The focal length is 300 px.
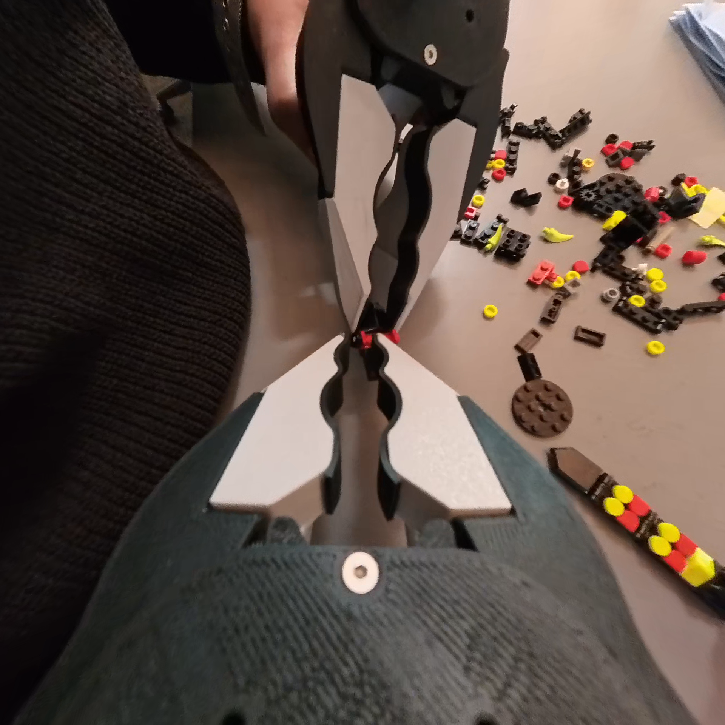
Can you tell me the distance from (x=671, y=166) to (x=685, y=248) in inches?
2.70

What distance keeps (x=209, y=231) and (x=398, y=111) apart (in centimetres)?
11.5

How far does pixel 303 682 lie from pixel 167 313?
0.166 m

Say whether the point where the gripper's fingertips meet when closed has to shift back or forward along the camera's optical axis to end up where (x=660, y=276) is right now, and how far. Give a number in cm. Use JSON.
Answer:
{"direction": "forward", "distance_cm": 3.7}

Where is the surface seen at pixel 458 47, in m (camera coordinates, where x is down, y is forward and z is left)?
(-0.124, 0.120, -0.038)

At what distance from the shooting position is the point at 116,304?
14.3 centimetres

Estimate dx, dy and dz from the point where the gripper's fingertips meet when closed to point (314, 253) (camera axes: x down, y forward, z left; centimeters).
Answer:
(-6.0, 5.7, 3.3)

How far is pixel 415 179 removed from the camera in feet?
0.469

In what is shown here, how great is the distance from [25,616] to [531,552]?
0.187m

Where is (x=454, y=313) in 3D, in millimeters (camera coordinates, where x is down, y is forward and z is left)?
(-31, 193, -59)

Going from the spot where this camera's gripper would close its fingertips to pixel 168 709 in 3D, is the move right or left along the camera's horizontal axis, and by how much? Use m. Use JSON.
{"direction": "left", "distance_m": 0.024}

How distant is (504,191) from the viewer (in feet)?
0.713

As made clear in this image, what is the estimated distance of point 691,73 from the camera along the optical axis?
24.1 centimetres

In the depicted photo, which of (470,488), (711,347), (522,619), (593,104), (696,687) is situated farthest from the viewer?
(593,104)

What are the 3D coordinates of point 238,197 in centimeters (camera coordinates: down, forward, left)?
(-12.3, 22.7, 9.3)

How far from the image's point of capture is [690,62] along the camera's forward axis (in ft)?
0.799

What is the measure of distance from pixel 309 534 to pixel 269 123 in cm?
30.1

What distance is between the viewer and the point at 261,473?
7.0cm

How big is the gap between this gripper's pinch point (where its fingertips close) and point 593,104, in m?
0.272

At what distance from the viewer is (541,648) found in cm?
4.2

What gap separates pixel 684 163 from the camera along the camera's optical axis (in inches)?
8.54

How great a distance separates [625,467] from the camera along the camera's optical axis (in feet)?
0.535

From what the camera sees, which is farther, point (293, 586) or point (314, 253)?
point (314, 253)

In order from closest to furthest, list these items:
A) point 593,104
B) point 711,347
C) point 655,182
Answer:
point 711,347, point 655,182, point 593,104

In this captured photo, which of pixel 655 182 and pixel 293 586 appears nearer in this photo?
pixel 293 586

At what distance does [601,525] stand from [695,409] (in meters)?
0.087

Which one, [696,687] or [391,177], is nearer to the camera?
[696,687]
